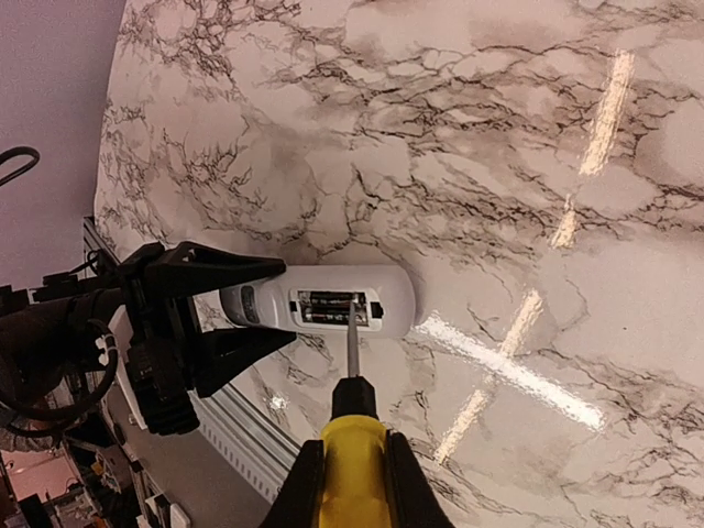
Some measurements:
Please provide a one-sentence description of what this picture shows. A black robotic gripper holds a white, rounded device with an open battery compartment on a marble-patterned table, while a screwdriver with a yellow handle points towards the batteries.
How far off is the yellow-handled screwdriver @ (x=352, y=451) from whoever took this picture, in m? A rough figure will do. 0.08 metres.
How far do you reckon the batteries @ (x=330, y=306) is from the yellow-handled screwdriver @ (x=352, y=451), in m? A rough figure will do. 0.15 metres.
camera to the batteries @ (x=330, y=306) distance pls
[m] A rough figure will do. 0.23 metres.
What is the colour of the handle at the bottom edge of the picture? Yellow
Check whether the distance from the camera to the surface at (x=219, y=31) exceeds 0.7 metres. No.
